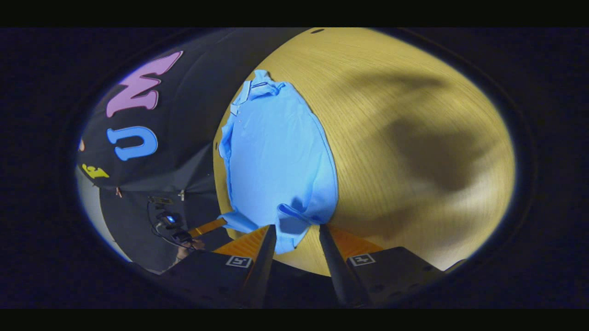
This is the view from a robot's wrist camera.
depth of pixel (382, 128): 11.5cm
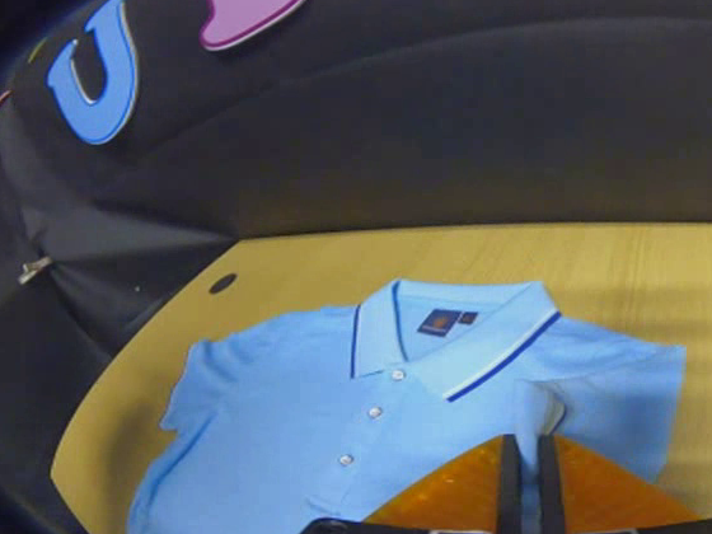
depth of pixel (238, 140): 45.2cm
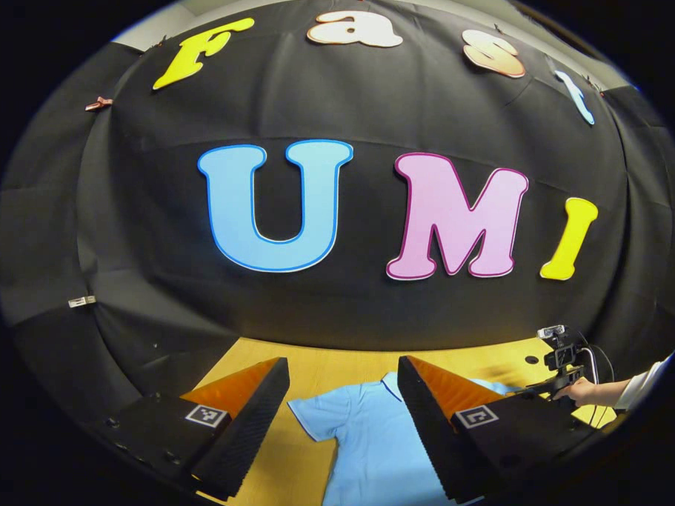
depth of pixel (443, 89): 37.7cm
